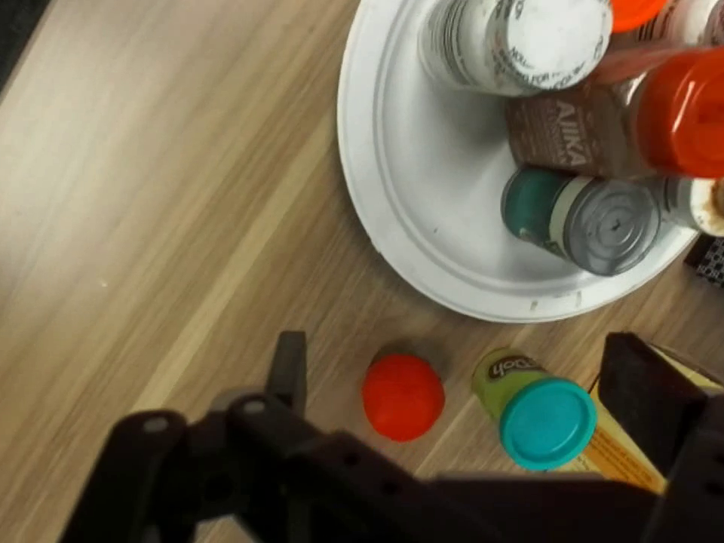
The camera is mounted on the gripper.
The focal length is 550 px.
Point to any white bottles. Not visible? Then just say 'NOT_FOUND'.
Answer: 523,45
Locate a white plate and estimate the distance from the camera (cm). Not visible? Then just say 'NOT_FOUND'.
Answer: 440,249, 28.5 cm
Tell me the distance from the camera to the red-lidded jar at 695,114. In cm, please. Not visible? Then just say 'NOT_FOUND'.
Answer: 18.4 cm
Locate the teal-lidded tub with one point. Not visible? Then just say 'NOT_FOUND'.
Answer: 538,415
